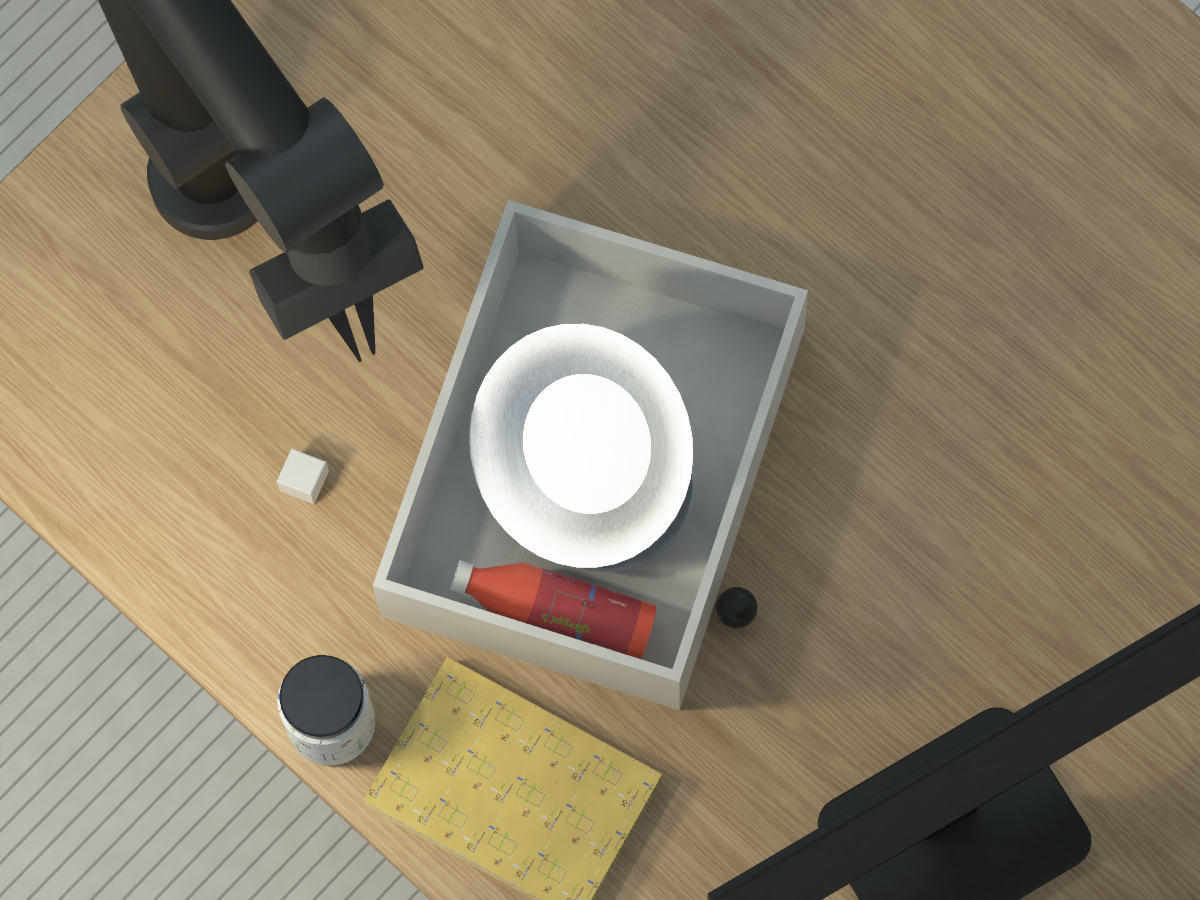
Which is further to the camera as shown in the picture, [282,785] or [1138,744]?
[282,785]

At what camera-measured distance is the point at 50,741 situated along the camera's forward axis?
16.184 feet

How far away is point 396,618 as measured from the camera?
159.26 inches

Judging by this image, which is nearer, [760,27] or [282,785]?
[760,27]

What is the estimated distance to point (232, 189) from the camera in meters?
4.13

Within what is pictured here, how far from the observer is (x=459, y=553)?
407.3 cm

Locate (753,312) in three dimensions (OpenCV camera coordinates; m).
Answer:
(0.149, -0.133, 4.103)

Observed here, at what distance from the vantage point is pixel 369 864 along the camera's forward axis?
488.5 centimetres

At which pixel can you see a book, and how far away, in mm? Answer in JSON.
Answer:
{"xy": [512, 788], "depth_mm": 3985}

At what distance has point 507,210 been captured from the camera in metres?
4.05

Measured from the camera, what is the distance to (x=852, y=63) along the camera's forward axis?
13.809 feet

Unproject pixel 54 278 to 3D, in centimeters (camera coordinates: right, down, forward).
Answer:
(-53.6, -16.9, 416.2)

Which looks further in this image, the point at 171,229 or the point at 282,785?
the point at 282,785

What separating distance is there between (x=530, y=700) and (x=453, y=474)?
23.6 cm

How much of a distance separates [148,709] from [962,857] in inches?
51.22

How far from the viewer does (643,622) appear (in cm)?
398.6

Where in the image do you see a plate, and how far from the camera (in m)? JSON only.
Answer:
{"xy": [581, 445], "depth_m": 3.996}

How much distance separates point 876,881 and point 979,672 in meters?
0.23

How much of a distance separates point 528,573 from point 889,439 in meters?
0.39
